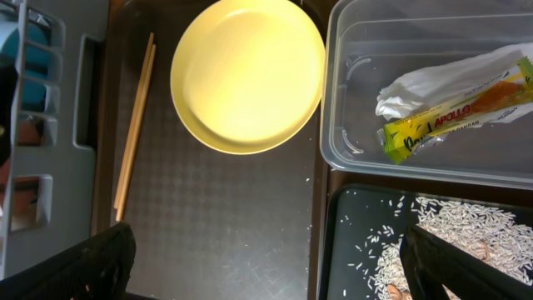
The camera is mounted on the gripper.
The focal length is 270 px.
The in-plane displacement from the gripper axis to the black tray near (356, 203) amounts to 9.7 cm to the right and 10.2 cm down.
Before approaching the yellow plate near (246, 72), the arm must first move 2.2 cm to the left and 2.0 cm up.
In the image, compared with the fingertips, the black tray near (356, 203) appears higher.
